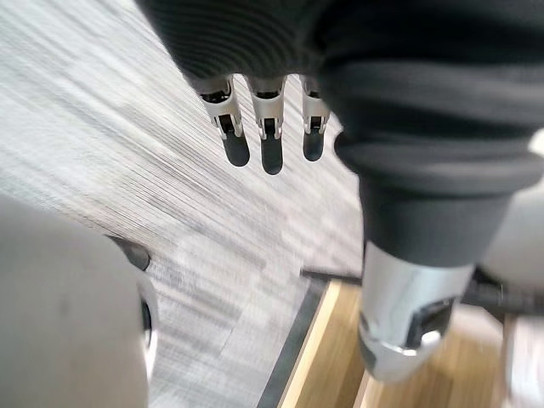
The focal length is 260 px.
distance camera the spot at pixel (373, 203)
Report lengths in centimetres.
Relative to the camera, the spot at pixel (373, 203) sits at a depth of 6.6 cm.
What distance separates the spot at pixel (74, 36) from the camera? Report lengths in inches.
Seen from the camera, the spot at pixel (74, 36) lies at a depth of 19.3 in.
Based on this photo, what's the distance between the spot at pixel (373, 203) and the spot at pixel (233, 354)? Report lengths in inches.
In the real scene, the spot at pixel (373, 203) and the spot at pixel (233, 354) are separated by 23.6 in, point to point.
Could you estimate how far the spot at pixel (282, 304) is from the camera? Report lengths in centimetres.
In this image, the depth of the spot at pixel (282, 304) is roughly 63.6 cm.
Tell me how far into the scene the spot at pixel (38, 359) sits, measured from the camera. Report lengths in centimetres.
From the viewpoint of this photo, the spot at pixel (38, 359) is 14.3 cm away.
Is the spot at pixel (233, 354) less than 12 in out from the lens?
No
